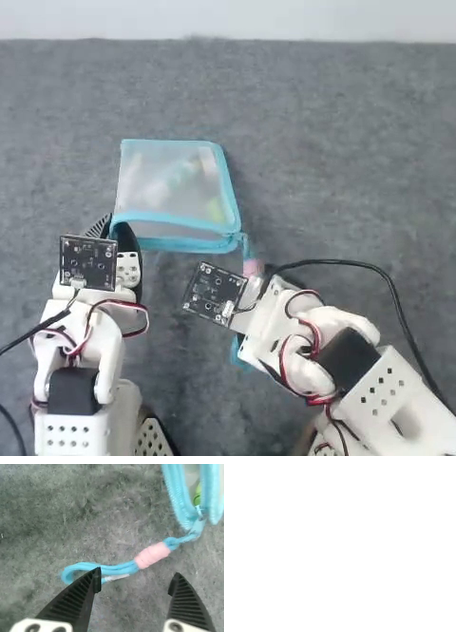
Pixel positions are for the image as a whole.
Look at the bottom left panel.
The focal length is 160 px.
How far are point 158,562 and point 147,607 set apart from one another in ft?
0.205

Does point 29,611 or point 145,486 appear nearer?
point 29,611

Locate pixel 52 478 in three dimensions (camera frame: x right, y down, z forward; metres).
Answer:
(-0.076, -0.085, 0.193)

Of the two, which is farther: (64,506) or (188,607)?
(64,506)

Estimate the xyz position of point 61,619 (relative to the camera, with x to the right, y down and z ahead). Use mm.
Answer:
(-28, 37, 82)

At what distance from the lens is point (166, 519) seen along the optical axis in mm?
225

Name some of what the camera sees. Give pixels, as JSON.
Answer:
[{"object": "pink bead", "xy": [151, 555]}, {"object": "pull cord", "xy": [105, 568]}, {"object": "slider", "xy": [200, 511]}]

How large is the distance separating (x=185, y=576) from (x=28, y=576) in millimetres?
205

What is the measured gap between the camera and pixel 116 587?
0.204 meters

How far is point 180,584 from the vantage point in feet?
0.357

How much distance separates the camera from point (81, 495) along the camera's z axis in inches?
7.87

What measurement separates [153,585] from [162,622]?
0.172 ft

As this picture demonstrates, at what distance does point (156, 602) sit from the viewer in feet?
0.706

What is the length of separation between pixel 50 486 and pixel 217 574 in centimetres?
26.4

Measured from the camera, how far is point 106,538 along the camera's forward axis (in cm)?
20.4

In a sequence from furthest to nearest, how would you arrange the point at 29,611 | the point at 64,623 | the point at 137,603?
the point at 137,603
the point at 29,611
the point at 64,623

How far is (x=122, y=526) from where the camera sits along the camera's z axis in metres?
0.210

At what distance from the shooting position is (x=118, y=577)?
8.04 inches
